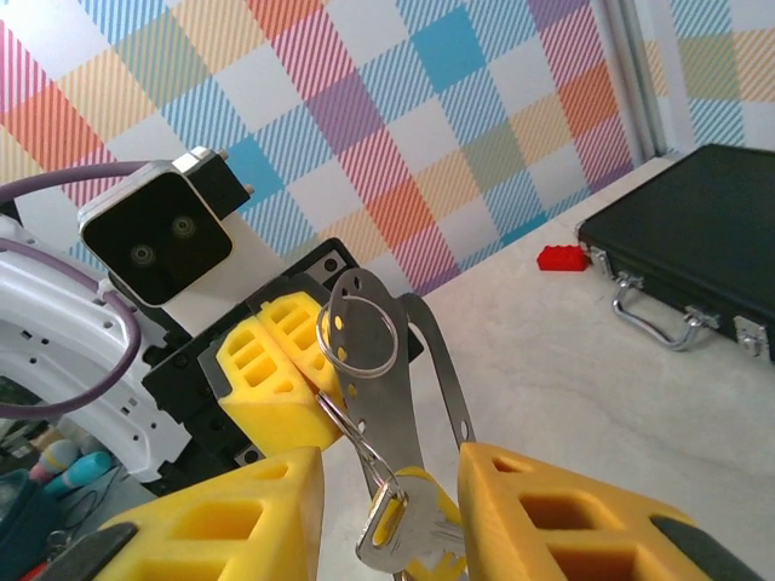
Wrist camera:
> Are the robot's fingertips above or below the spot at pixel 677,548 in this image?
above
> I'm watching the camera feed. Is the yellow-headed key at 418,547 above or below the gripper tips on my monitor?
below
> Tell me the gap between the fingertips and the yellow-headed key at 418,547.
about 46 millimeters
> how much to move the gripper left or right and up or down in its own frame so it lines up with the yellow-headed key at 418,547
8 millimeters to the right and 43 millimeters down
